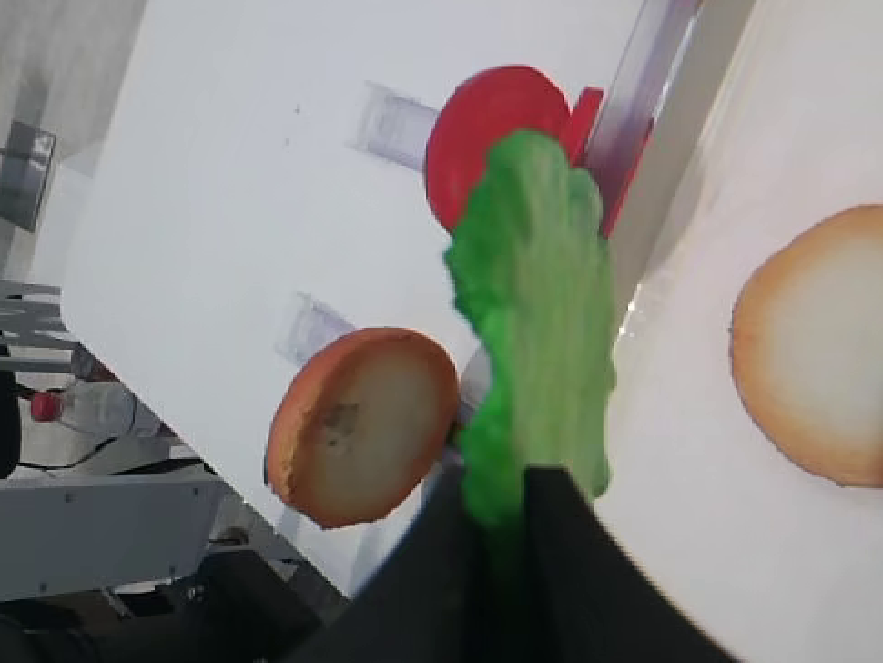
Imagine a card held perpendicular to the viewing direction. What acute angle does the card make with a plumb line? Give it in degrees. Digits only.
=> 48
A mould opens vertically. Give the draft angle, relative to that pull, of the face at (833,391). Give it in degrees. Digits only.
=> 90
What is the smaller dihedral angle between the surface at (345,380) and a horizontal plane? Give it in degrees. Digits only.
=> 87
